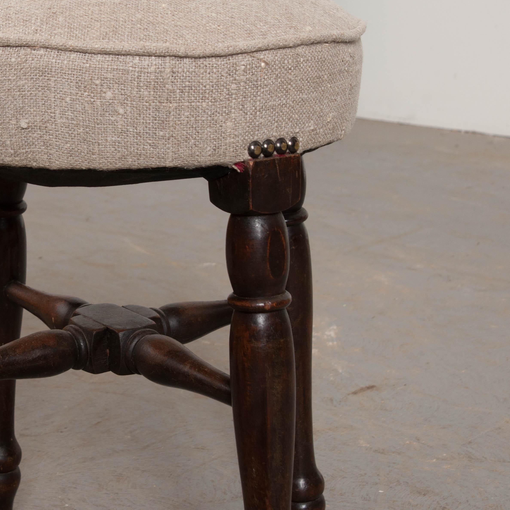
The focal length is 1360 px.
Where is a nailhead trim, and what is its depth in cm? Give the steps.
Location: (273, 147)
Edge pixels: (247, 150), (300, 144)
Size in the image = sqrt((300 - 247)^2 + (150 - 144)^2) = 53 px
True size ≈ 4.1 cm
Depth = focal length * true size / size in the image = 1360 * 4.1 / 53 = 105.2 cm
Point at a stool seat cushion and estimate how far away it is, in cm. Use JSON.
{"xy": [114, 64], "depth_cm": 98.4}
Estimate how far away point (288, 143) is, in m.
1.037
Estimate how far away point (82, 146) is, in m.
1.008
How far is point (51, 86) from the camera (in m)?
0.996
